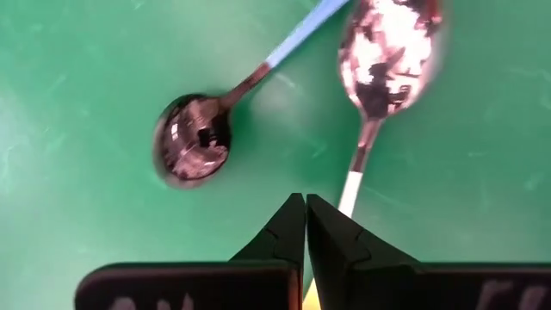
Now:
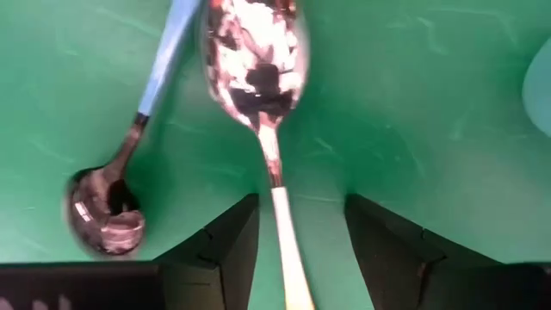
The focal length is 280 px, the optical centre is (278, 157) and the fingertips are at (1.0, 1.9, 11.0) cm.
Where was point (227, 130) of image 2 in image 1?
[334, 107]
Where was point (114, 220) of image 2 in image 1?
[196, 147]
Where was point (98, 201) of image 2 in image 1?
[192, 126]
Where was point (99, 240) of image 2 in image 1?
[174, 159]
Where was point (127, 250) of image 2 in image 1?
[190, 178]
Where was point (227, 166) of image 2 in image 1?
[314, 137]
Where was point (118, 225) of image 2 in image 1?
[198, 153]
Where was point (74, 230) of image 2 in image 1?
[159, 143]
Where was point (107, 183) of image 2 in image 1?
[213, 112]
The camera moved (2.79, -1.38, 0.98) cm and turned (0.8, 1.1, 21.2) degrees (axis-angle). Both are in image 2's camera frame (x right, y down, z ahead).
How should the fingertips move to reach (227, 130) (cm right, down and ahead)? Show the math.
Same point in image 1: (334, 107)
Lens distortion: small
With the camera's turn undone = (334, 107) rotated by (-0.8, -1.1, -21.2) degrees = (307, 95)
Shift in x = 307 - 227 = 80 px
Pixels from centre = 307 - 278 = 29 px
Depth = (focal length × move right - pixels from centre × move ahead) / shift = (280 × 2.79 - 29 × 0.98) / 80 = (781.2 - 28.42) / 80 = 752.78 / 80 = 9.4 cm
Right of the camera = (x - centre x) × depth / focal length = (227 - 278) × 9.4 / 280 = -1.7 cm
Down from the camera = (y - centre y) × depth / focal length = (130 - 157) × 9.4 / 280 = -0.9 cm
Offset = (right, down, depth) - fingertips = (-1.7, -0.9, 9.4) - (1.0, 1.9, 11.0) = (-2.7, -2.8, -1.6) cm
Between the fingers? no
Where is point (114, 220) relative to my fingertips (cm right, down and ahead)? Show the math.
Same point in image 1: (196, 147)
Lens distortion: small
With the camera's turn undone = (196, 147) rotated by (-0.8, -1.1, -21.2) degrees = (193, 182)
Shift in x = 193 - 114 = 79 px
Pixels from centre = 193 - 278 = -85 px
Depth = (focal length × move right - pixels from centre × move ahead) / shift = (280 × 2.79 - (-85) × 0.98) / 79 = (781.2 - (-83.3)) / 79 = 864.5 / 79 = 10.9 cm
Right of the camera = (x - centre x) × depth / focal length = (114 - 278) × 10.9 / 280 = -6.4 cm
Down from the camera = (y - centre y) × depth / focal length = (220 - 157) × 10.9 / 280 = 2.5 cm
Offset = (right, down, depth) - fingertips = (-6.4, 2.5, 10.9) - (1.0, 1.9, 11.0) = (-7.4, 0.6, -0.1) cm
Between the fingers? no
